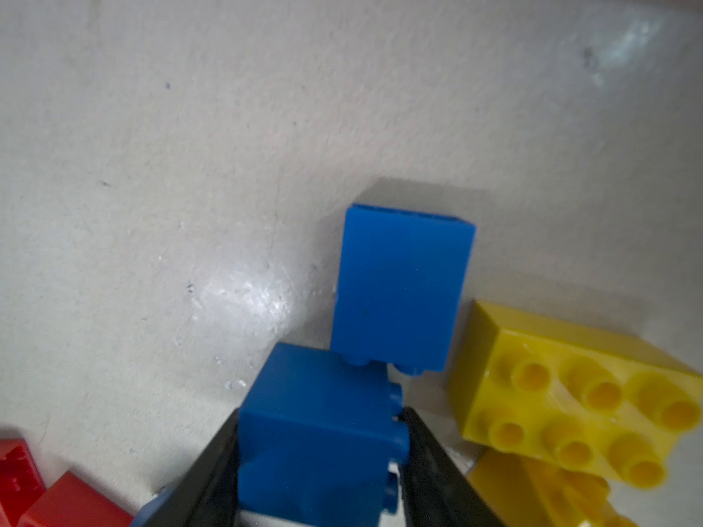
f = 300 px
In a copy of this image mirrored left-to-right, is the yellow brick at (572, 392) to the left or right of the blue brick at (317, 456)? left
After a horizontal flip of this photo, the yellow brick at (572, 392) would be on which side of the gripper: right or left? left
